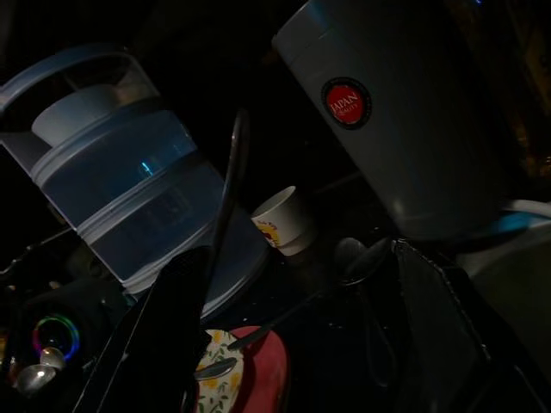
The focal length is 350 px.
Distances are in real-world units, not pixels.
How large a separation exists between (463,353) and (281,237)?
468 mm

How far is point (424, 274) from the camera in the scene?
0.088m

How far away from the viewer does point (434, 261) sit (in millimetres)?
85

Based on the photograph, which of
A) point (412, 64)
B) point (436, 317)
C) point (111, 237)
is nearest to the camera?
point (436, 317)

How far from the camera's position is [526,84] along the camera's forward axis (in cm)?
28.7

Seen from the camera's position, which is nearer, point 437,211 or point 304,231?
point 437,211

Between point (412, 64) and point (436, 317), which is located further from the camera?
point (412, 64)

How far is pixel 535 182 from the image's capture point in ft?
1.025

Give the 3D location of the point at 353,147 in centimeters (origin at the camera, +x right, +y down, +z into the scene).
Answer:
(7.4, -4.7, 32.2)

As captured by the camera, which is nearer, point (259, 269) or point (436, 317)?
point (436, 317)

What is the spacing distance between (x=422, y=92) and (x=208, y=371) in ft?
1.070

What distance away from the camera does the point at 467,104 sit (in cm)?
29.4

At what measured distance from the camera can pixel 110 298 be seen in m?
0.618

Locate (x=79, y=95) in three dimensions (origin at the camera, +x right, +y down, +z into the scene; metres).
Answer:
(-0.275, -0.145, 0.490)

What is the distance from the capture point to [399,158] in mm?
300

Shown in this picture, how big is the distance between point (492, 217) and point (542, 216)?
3.8cm

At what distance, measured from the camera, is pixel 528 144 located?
12.00 inches

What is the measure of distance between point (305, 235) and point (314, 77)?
28.1cm

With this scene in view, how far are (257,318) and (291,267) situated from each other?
0.102 metres

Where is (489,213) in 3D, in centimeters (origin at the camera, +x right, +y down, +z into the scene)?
(18.8, 1.4, 29.9)

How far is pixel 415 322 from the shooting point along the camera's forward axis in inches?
3.47

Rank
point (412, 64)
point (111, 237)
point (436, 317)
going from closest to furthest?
point (436, 317), point (412, 64), point (111, 237)
